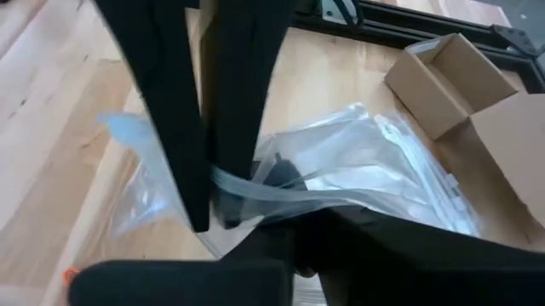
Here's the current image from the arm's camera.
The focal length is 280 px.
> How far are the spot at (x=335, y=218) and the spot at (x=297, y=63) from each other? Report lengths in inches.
12.1
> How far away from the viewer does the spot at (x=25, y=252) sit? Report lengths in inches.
8.1
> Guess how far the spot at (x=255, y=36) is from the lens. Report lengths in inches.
2.2
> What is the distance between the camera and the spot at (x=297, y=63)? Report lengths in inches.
13.9
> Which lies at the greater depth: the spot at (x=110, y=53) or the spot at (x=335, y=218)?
spot at (x=110, y=53)
